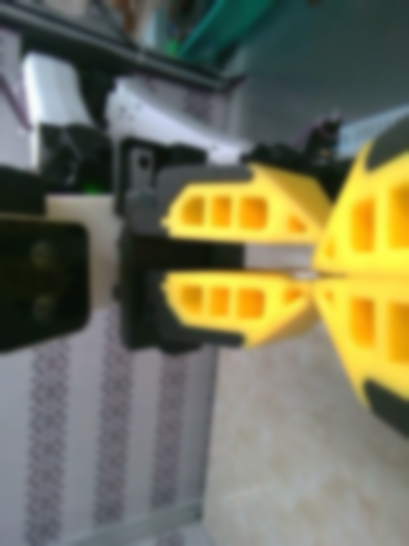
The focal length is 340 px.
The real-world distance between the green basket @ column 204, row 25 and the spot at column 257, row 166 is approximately 27.9 inches.
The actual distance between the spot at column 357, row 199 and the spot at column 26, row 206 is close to 4.0 inches.
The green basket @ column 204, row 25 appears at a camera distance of 25.5 inches.
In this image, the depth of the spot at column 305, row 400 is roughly 20.3 inches.
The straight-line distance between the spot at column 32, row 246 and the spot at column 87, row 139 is 6.7 inches.
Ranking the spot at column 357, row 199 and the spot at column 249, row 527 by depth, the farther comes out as the spot at column 249, row 527.
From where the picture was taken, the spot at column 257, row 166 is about 4.3 inches away.
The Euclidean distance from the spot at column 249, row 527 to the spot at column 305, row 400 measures 12.2 inches.
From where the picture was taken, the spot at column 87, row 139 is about 9.9 inches away.
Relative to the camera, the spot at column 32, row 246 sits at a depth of 4.4 inches.
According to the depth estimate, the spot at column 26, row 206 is 4.4 inches from the camera.
